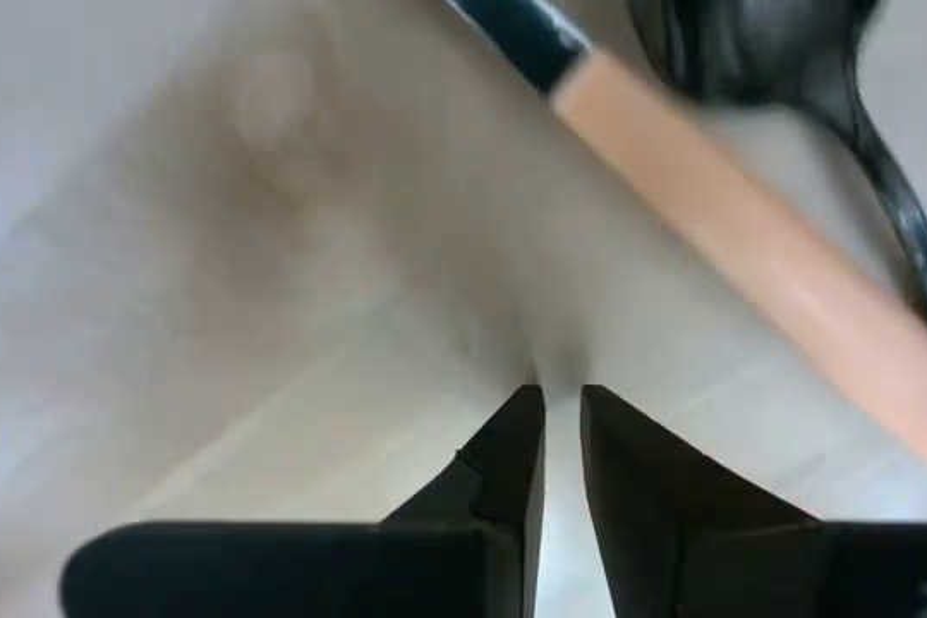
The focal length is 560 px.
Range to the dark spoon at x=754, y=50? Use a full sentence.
The distance from the camera to the dark spoon at x=754, y=50 is 0.081 m.
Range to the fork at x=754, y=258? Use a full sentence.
The distance from the camera to the fork at x=754, y=258 is 0.090 m.
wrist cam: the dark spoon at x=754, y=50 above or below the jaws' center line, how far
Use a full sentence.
According to the wrist camera, the dark spoon at x=754, y=50 sits relative to the claw's center line at 0.064 m up.
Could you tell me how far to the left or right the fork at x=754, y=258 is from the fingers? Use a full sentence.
Lining my fingers up with the fork at x=754, y=258 takes a sideways move of 0.031 m to the right.
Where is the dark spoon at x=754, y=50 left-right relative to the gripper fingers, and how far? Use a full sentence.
The left-right offset of the dark spoon at x=754, y=50 with respect to the end effector is 0.027 m to the right.
